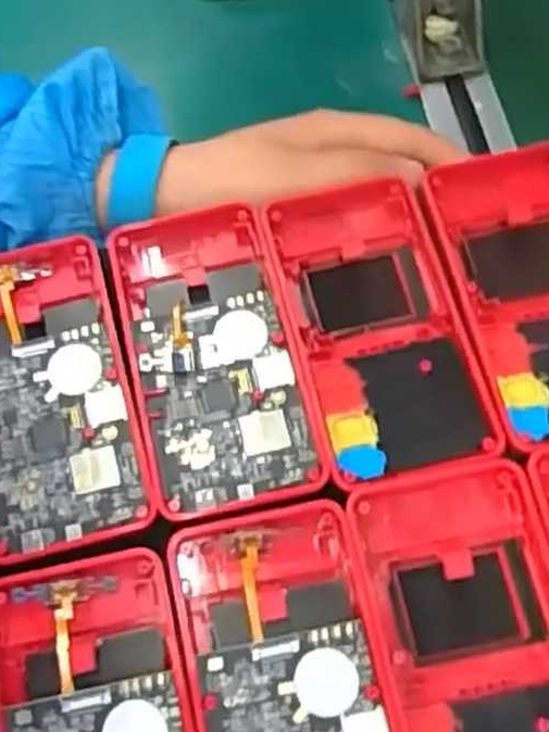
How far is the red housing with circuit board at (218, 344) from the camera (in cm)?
32.2
